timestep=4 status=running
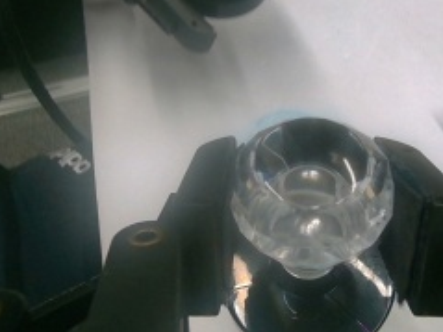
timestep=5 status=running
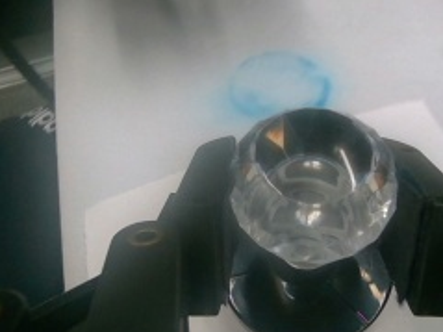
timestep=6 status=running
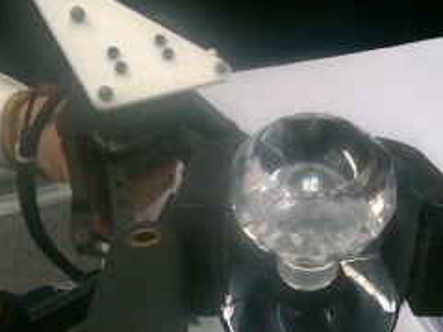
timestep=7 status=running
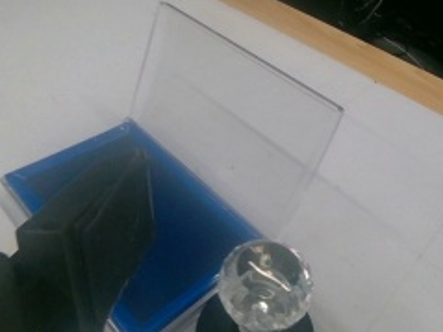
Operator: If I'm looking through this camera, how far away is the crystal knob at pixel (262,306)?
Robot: 0.136 m
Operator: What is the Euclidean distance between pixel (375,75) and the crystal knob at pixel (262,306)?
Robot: 0.339 m
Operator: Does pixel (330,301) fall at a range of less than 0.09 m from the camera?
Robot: No
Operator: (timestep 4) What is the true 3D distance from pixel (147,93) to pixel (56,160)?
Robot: 0.096 m
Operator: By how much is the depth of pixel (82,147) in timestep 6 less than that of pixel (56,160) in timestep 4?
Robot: 0.092 m
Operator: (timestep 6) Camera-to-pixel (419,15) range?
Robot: 1.247 m
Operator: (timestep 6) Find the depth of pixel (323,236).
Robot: 0.071 m
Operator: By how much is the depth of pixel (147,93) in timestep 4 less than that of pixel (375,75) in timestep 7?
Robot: 0.146 m
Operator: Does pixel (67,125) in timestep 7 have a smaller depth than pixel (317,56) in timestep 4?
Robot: No
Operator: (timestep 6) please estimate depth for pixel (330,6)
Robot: 1.145 m
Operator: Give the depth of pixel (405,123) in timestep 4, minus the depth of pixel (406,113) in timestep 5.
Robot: 0.047 m
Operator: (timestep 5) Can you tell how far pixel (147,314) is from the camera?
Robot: 0.056 m
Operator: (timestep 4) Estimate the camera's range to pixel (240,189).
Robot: 0.086 m
